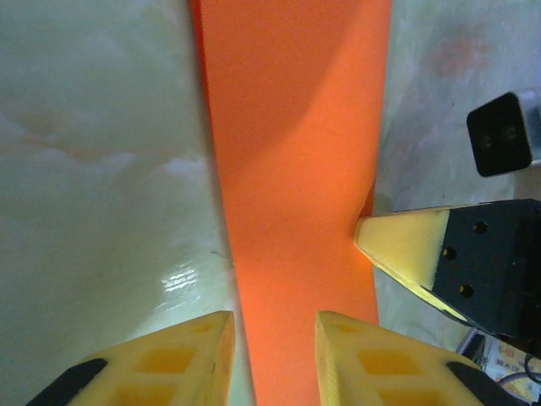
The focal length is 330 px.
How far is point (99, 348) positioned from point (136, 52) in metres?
0.079

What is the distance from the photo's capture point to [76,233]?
0.267 ft

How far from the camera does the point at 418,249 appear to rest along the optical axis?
5.77 inches

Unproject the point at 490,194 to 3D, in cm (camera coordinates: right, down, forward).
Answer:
(25.6, -1.0, 38.2)

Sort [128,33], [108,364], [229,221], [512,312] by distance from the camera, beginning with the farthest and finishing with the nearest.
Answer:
[512,312] → [229,221] → [128,33] → [108,364]

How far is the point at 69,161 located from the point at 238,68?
0.059 meters

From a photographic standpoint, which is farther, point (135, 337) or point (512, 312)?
point (512, 312)

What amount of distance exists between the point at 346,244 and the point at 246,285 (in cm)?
6.6

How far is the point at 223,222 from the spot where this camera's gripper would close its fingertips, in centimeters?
3.4

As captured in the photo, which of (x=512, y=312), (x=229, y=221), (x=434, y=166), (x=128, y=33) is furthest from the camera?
(x=434, y=166)

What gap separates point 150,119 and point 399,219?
0.385ft

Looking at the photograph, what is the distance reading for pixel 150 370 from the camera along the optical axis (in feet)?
0.230

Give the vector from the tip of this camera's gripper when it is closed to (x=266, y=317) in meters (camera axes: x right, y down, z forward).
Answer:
(-0.003, 0.017, 0.041)

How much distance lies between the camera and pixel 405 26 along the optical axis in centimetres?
18.3

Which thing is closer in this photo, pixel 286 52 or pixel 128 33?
pixel 128 33

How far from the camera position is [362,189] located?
0.173 metres

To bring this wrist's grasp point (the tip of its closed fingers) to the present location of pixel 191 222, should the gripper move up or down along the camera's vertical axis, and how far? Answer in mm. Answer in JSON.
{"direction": "up", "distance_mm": 23}

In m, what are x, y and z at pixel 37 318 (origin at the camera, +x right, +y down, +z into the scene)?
(-0.055, 0.027, 0.078)

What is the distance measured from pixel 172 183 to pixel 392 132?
0.139m

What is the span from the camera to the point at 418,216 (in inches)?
5.90

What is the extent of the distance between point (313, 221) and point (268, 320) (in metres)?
0.046

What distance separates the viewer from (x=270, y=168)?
4.92 inches

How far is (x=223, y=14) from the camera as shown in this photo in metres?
0.101

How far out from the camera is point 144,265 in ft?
0.312

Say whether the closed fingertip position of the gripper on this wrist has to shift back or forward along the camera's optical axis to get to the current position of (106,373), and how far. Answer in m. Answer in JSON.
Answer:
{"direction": "back", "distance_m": 0.035}

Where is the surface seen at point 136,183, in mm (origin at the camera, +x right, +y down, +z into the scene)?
(-37, -5, 90)
